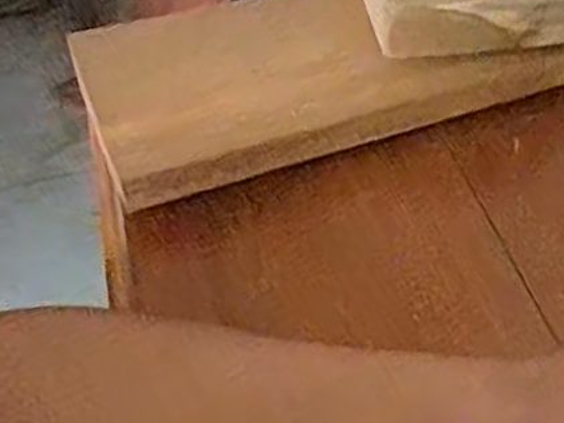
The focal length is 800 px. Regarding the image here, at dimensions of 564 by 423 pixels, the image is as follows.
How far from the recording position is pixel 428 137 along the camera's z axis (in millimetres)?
492

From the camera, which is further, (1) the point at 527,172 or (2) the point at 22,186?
(2) the point at 22,186

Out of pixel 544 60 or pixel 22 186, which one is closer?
pixel 544 60

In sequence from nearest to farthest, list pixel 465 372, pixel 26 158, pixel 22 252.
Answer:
pixel 465 372 → pixel 26 158 → pixel 22 252

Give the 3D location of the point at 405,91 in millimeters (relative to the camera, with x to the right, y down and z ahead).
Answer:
(74, -72, 477)

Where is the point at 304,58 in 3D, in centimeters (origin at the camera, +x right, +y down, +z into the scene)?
(1.4, -9.2, 48.3)

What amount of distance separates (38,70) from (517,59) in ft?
0.95

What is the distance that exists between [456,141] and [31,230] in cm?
33.5

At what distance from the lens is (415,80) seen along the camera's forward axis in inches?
18.77

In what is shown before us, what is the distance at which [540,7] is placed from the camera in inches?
18.10

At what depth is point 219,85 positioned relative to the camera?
47.8 centimetres

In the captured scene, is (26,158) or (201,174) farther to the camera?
(26,158)

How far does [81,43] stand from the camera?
0.50 metres

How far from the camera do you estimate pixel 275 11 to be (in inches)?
19.97

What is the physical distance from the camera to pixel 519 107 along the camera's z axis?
0.50 meters

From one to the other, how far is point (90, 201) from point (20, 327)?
28.2 centimetres

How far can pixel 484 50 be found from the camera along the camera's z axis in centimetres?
47.5

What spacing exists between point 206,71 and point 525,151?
0.20 m

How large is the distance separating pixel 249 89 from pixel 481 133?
14.7cm

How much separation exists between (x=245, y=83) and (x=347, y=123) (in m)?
0.06

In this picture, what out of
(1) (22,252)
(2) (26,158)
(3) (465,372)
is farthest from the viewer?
(1) (22,252)

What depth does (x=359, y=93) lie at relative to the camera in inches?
18.74

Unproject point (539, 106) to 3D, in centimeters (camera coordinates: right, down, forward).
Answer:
(16.8, -6.9, 50.4)
